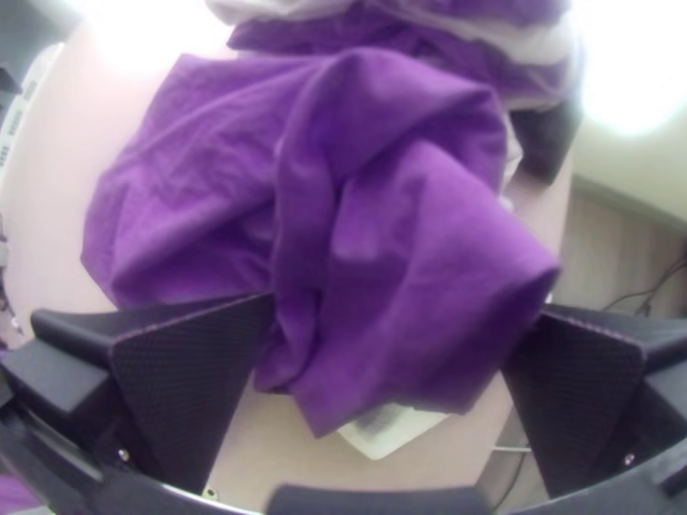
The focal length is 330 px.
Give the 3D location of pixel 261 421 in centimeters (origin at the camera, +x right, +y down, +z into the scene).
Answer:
(-7.0, 13.7, 24.4)

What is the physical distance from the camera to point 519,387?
0.076 metres

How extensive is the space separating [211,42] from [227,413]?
1.356ft

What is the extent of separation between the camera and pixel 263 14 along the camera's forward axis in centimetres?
18.5

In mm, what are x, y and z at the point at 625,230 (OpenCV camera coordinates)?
(1009, -65, 857)

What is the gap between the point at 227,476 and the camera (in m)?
0.247

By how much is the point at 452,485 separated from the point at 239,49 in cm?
40.6

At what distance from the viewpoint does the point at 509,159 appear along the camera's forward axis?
18.8 centimetres

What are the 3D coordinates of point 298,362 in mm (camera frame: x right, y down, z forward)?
(-16, 37, 110)

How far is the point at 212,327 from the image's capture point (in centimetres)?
7.2

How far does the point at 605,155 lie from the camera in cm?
70.9

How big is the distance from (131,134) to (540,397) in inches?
17.95

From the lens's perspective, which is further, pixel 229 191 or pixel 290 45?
pixel 290 45

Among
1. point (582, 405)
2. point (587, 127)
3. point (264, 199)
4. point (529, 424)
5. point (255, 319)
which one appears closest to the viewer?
point (582, 405)

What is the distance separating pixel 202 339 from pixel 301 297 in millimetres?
44

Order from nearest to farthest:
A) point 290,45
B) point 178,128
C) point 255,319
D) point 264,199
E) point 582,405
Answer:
point 582,405
point 255,319
point 264,199
point 178,128
point 290,45

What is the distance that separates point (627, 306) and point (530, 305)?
1237mm

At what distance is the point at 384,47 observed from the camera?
0.190 m

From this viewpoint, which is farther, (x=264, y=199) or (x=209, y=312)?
(x=264, y=199)

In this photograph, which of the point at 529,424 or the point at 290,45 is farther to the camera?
the point at 290,45

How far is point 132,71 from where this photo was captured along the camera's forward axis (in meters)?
0.363

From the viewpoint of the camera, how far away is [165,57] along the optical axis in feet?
1.125

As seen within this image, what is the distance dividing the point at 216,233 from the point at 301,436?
0.602 feet
